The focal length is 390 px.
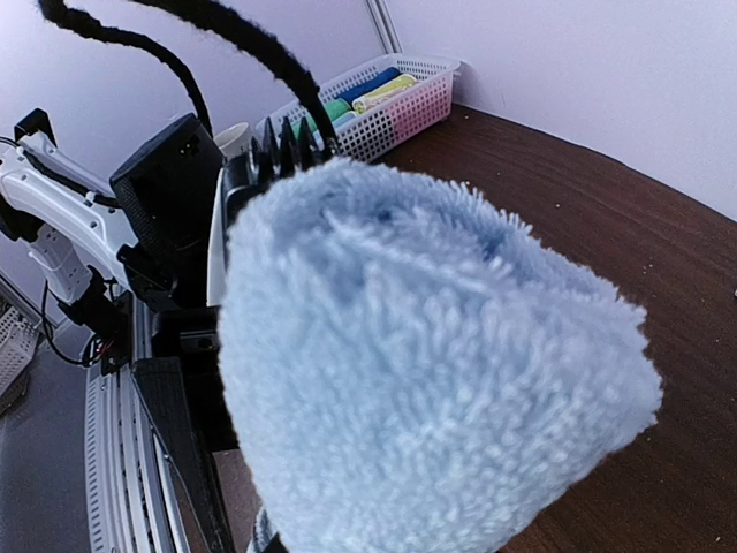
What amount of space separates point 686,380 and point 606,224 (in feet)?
0.687

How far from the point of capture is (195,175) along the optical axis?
17.3 cm

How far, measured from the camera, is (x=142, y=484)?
370 mm

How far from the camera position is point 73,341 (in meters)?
0.631

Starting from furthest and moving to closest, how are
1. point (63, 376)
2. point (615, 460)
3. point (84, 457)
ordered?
point (63, 376) > point (84, 457) > point (615, 460)

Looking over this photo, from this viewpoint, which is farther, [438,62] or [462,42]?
[438,62]

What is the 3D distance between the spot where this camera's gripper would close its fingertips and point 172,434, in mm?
67

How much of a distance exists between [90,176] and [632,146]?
1.988 feet

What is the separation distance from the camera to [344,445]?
0.061m

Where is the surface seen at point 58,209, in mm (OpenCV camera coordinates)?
(-245, -50, 231)

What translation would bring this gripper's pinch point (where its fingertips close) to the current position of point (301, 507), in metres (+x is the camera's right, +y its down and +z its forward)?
(-0.015, -0.011, -0.029)

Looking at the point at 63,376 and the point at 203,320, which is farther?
the point at 63,376

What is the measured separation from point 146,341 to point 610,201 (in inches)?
27.38

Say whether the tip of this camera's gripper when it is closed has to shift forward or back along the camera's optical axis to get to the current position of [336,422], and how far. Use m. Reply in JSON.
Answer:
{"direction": "back", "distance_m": 0.031}

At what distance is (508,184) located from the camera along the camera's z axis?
502 millimetres

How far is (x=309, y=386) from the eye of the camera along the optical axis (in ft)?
0.201

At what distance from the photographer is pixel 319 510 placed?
0.062 metres

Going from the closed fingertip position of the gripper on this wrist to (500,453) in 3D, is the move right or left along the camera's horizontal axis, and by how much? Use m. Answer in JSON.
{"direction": "right", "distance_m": 0.019}

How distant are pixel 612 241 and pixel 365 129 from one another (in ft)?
1.324

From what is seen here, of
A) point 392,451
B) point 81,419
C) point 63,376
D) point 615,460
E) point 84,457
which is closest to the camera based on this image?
point 392,451

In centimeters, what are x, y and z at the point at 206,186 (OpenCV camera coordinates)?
(-8.3, -4.3, 17.8)

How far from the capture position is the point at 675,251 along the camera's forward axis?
338 mm

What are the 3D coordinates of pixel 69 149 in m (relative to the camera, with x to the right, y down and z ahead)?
(-0.586, -0.240, 0.567)

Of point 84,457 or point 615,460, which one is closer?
point 615,460

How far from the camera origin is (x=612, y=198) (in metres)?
0.421

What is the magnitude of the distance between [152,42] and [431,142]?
0.557m

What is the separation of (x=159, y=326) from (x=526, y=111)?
2.022 ft
